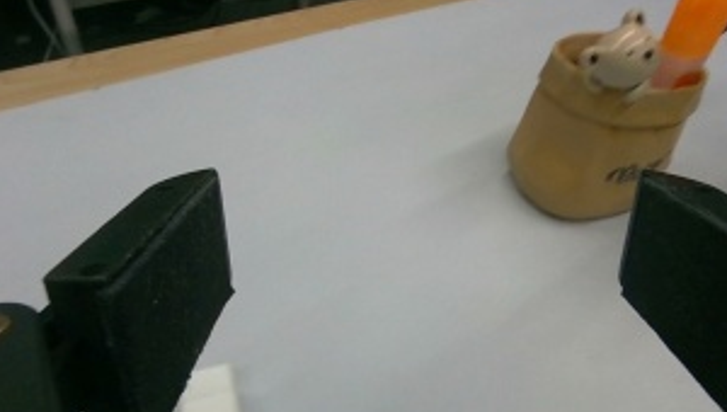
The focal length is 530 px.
How far do you reckon pixel (485, 236) is from pixel (294, 103) in cm? Answer in JSON.
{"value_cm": 16.9}
How far do you reckon pixel (687, 132) is from pixel (512, 309) in cm? Answer in JSON.
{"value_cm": 22.4}
How far do you reckon pixel (10, 192) is from pixel (219, 357) in cm? Answer in JSON.
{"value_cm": 16.2}
For this photo, is pixel (10, 192) or pixel (294, 103) closer to the camera? Answer in JSON.
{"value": "pixel (10, 192)"}
Distance of pixel (219, 357) from the lens in cm? Answer in JSON.
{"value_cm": 21.2}
From the camera, how far is pixel (485, 236) in cm? Answer in JSON.
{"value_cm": 27.1}
